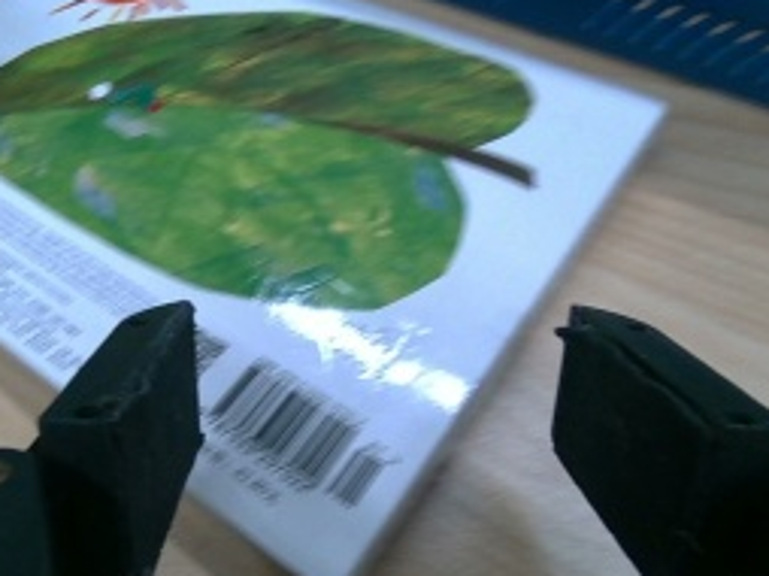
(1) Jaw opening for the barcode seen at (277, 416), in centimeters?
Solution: Around 1.3 cm
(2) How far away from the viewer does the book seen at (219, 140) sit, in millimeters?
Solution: Around 157 mm
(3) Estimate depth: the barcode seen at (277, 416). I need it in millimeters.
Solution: Around 106 mm
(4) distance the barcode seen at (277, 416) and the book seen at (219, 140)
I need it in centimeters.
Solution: Around 8.1 cm
